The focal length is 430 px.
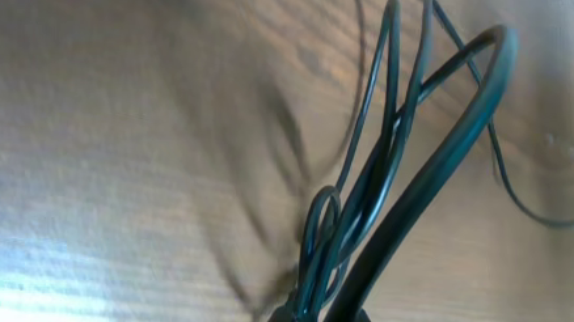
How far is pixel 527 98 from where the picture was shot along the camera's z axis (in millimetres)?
401

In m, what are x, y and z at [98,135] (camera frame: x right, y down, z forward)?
(-0.085, -0.011, 0.202)

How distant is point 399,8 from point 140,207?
21.5 centimetres

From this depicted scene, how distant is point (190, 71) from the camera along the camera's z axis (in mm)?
223

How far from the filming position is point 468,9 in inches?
13.50

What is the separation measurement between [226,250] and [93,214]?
0.07 metres

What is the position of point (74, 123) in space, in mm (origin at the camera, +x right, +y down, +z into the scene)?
(-94, -16, 196)

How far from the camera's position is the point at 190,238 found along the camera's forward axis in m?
0.23

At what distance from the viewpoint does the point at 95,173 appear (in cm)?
20.2

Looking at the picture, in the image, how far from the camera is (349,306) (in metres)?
0.08

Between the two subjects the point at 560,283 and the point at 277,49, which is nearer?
the point at 277,49

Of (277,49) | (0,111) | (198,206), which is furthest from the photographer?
(277,49)

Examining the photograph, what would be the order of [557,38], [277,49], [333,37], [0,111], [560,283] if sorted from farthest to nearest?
[560,283] → [557,38] → [333,37] → [277,49] → [0,111]

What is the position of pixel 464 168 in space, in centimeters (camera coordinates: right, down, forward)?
(15.1, 0.6, 35.1)

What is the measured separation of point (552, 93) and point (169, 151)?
1.311 feet

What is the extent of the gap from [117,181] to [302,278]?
116 millimetres

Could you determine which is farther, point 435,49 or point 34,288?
point 435,49

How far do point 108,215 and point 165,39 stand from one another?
8.9 cm

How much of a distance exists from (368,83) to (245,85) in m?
0.09

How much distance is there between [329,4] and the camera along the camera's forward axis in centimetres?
26.8

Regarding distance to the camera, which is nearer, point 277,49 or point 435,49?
point 277,49

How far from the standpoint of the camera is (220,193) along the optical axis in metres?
0.23

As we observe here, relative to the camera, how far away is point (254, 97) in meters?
0.24
